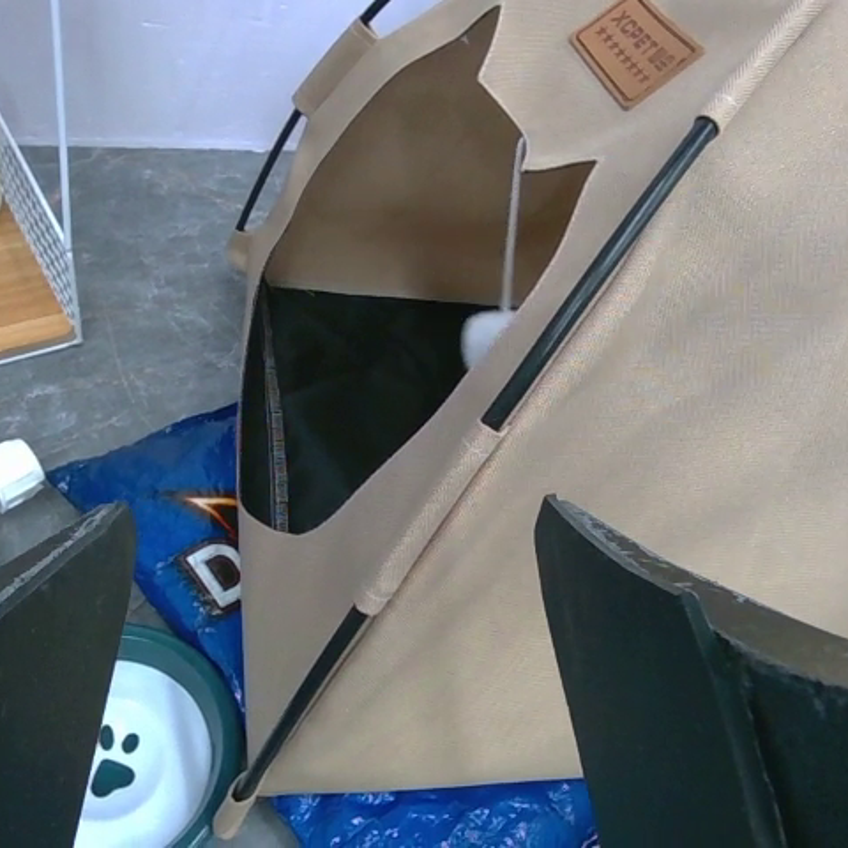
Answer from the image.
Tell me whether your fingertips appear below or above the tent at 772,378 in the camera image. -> below
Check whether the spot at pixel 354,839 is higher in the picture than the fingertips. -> no
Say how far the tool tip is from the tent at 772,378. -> 20.6 centimetres
